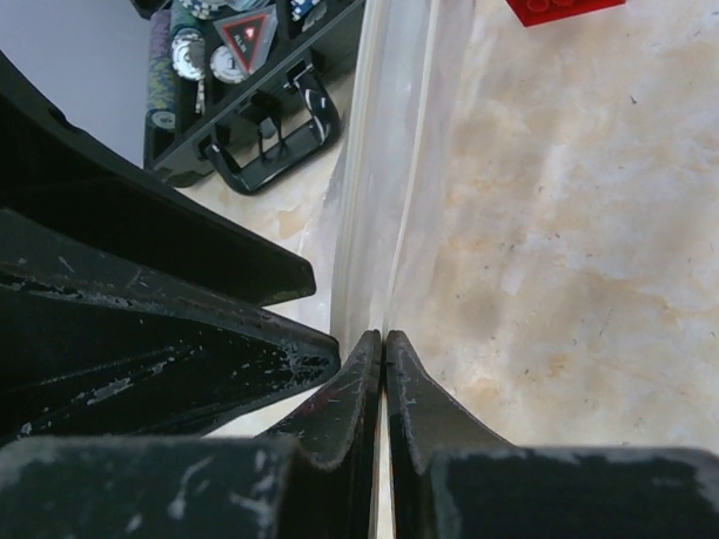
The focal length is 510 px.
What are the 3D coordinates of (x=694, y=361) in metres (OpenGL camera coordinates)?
(0.156, -0.043, -0.223)

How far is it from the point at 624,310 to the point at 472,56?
206 millimetres

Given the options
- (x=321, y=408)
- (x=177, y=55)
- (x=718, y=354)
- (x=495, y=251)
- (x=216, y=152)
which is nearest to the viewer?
(x=321, y=408)

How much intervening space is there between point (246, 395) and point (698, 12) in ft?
0.976

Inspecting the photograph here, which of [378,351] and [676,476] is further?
[378,351]

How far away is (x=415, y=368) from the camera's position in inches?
4.36

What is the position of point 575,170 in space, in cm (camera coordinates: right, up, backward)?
(12.4, 5.7, -28.2)

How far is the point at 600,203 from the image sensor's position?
0.268 meters

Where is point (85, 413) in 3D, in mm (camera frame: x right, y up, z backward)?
(-59, -31, -113)

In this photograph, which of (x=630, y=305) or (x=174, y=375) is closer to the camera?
(x=174, y=375)

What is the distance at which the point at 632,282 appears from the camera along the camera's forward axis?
249 mm

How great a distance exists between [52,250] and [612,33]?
0.309m

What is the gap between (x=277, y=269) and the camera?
15.5 cm

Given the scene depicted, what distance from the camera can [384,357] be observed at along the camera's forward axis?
12.5cm

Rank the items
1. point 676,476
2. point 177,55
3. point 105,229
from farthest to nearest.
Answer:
point 177,55 > point 105,229 > point 676,476

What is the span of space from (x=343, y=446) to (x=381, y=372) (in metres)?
0.047

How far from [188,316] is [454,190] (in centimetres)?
25.6

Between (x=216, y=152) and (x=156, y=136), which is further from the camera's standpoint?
(x=156, y=136)

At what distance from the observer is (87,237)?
0.137 meters

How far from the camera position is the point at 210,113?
467 mm

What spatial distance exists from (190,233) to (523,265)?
0.206 meters

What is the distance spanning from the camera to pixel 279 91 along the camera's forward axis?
432 millimetres

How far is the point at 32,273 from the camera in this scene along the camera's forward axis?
0.089 meters
